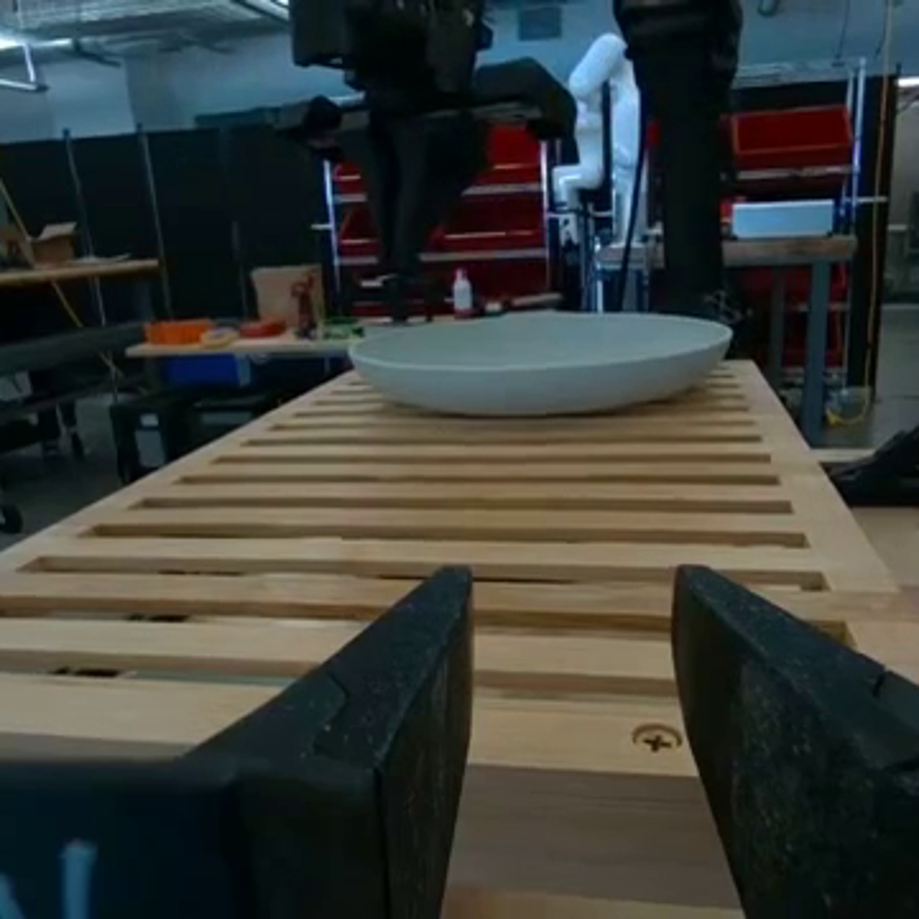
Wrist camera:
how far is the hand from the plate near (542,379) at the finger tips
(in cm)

28.7 centimeters

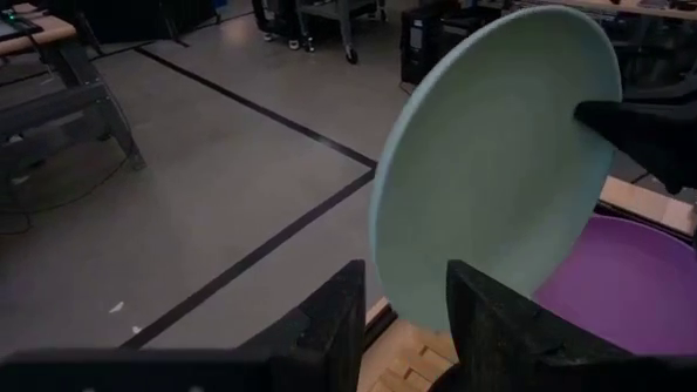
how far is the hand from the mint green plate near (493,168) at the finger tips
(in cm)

15.1 centimeters

